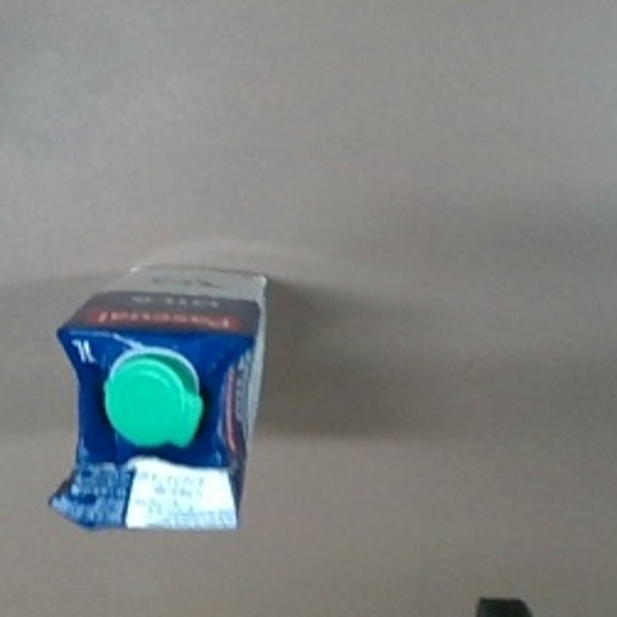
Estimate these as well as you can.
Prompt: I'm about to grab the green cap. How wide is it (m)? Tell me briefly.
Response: roughly 0.034 meters

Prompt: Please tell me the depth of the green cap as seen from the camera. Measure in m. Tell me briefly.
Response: 0.331 meters from the camera.

